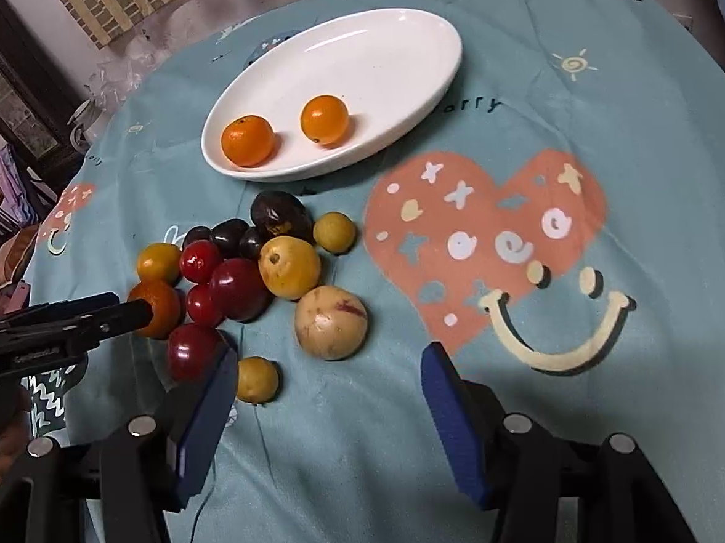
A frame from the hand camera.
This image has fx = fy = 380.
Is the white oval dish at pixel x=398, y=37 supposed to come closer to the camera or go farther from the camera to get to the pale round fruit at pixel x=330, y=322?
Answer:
closer
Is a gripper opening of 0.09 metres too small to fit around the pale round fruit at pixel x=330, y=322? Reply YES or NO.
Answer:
NO
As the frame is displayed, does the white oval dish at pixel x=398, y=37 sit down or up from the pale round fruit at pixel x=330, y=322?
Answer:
up
